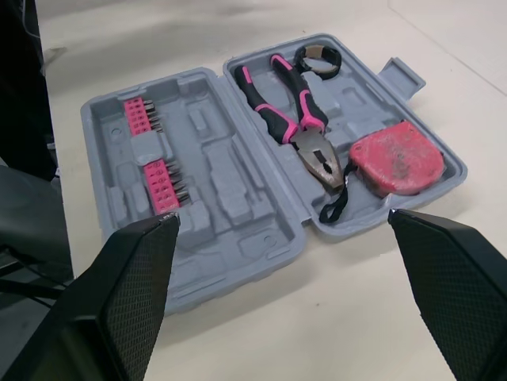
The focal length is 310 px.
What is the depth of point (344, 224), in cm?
20.1
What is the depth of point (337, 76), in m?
0.294
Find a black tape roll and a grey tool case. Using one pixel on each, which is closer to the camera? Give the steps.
Black tape roll: at (318, 51), depth ≈ 30.8 cm
Grey tool case: at (254, 194), depth ≈ 22.1 cm
Compare the depths: 22.1 < 30.8
Closer to the camera: grey tool case
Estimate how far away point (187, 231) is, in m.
0.202
